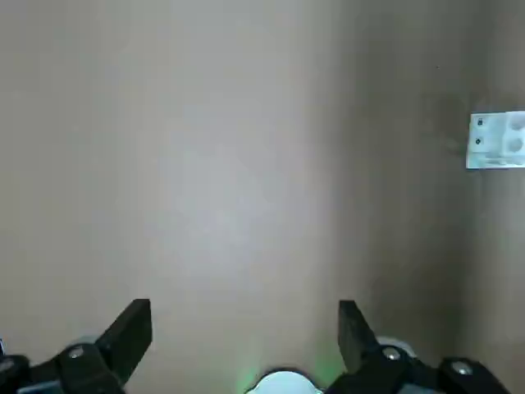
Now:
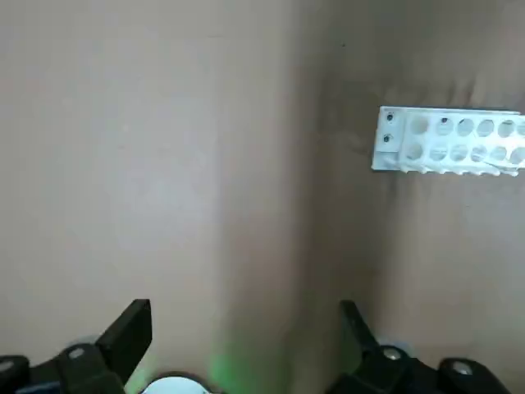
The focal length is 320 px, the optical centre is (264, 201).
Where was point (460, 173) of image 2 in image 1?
out of view
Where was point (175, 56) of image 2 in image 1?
[300, 83]
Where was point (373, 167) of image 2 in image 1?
[467, 166]
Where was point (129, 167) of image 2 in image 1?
[257, 175]
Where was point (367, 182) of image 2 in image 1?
[461, 180]
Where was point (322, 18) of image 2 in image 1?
[419, 46]
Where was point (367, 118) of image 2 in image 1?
[459, 124]
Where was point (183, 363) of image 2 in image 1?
[290, 358]
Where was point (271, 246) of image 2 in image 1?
[375, 242]
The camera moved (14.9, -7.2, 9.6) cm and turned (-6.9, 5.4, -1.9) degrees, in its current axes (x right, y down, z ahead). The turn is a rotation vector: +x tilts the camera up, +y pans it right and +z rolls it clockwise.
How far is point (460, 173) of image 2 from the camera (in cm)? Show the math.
In image 1: out of view, so can't triangulate
Depth ≈ 54.0 cm
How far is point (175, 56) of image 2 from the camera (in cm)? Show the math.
In image 1: (300, 83)
Lens distortion: small
Without the rotation = (300, 83) rotated by (6.9, -5.4, 1.9) degrees = (275, 39)
Disparity in x = 275 − 175 = 100 px
Pixels from centre = 275 − 264 = 11 px
Depth = (focal length × move right − pixels from centre × move ahead) / disparity = (320 × 14.9 − 11 × 9.6) / 100 = (4768 − 105.6) / 100 = 4662.4 / 100 = 46.6 cm
